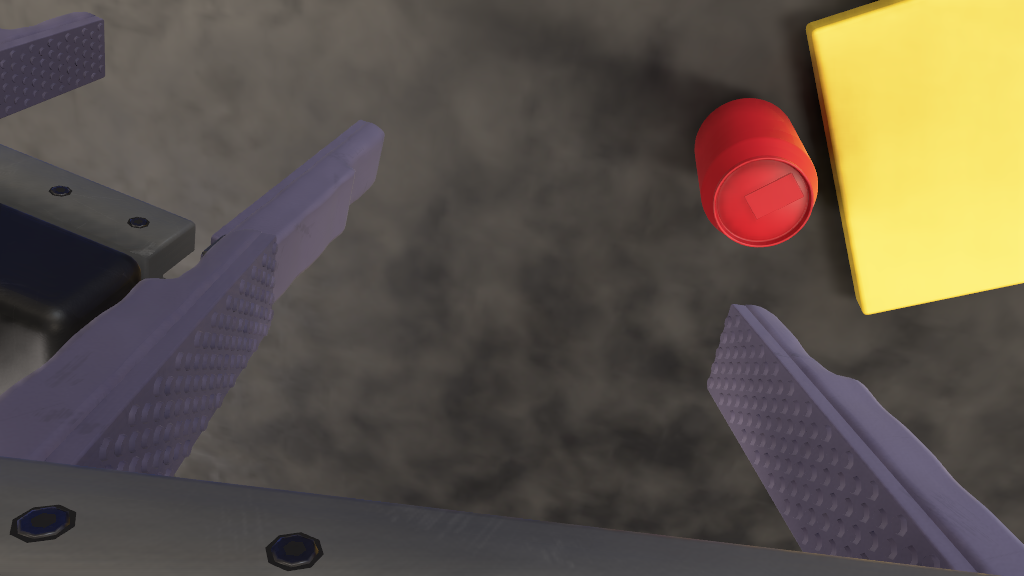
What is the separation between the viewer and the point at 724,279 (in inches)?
19.52

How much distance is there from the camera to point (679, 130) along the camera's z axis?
1.489 ft

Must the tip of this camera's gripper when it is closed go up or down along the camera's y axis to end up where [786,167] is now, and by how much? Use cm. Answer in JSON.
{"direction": "up", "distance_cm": 6.3}

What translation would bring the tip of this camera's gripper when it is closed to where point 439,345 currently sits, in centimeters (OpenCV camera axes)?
(-5.1, 3.6, 37.3)

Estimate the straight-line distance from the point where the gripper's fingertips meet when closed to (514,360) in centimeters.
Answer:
37.1

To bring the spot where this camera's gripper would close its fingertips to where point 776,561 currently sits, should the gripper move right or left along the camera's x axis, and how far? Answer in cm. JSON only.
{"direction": "right", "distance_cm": 2.9}

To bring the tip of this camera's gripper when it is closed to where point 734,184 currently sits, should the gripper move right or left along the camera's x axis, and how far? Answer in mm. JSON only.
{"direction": "right", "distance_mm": 109}

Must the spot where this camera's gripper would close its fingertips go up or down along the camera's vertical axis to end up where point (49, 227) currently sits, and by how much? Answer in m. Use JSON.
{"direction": "up", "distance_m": 0.020}

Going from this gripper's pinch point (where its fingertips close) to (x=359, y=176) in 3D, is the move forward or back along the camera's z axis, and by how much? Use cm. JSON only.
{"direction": "forward", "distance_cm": 8.6}

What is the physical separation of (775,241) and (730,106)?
91 mm

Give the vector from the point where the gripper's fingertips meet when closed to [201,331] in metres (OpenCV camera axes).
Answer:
(-0.051, 0.001, -0.056)

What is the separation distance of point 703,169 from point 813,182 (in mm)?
53

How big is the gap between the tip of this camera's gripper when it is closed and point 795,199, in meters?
0.229

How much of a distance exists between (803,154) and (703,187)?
0.160ft

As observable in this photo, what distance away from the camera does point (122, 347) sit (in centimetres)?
11.3

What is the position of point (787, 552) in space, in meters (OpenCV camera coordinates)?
(0.028, 0.027, 0.077)

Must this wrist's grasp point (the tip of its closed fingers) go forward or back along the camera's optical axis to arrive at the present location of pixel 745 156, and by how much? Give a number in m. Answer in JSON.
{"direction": "forward", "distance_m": 0.175}

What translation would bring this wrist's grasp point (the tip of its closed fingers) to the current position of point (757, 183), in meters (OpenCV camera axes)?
(0.120, -0.056, 0.177)

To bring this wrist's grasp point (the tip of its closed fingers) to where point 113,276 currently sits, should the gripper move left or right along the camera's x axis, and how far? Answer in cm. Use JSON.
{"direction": "left", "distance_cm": 8.4}

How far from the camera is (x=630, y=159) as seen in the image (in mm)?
467
